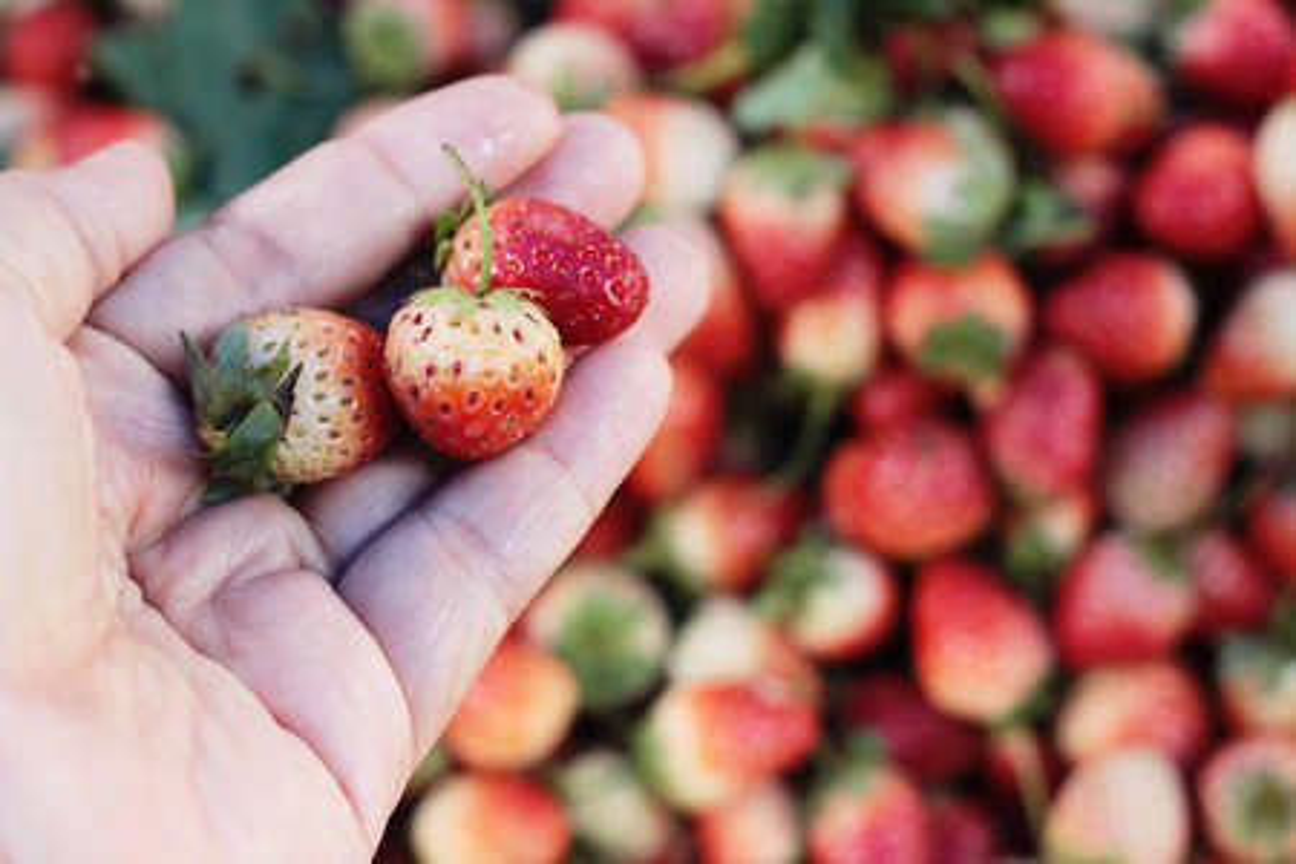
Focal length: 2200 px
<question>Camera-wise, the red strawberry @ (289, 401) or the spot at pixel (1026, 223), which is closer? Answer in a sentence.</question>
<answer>The nearer one is the red strawberry @ (289, 401).</answer>
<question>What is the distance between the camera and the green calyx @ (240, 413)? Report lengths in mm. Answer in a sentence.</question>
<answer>The camera is 316mm from the green calyx @ (240, 413).</answer>
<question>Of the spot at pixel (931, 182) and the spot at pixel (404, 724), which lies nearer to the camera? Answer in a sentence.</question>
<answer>The spot at pixel (404, 724) is in front.</answer>
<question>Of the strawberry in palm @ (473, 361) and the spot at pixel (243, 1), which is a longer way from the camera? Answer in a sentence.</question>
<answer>The spot at pixel (243, 1), it's more distant.</answer>
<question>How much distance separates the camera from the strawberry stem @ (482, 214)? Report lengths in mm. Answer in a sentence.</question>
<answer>I'd estimate 321mm.</answer>
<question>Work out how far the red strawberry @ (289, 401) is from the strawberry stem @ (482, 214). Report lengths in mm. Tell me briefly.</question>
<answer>Around 39mm.</answer>
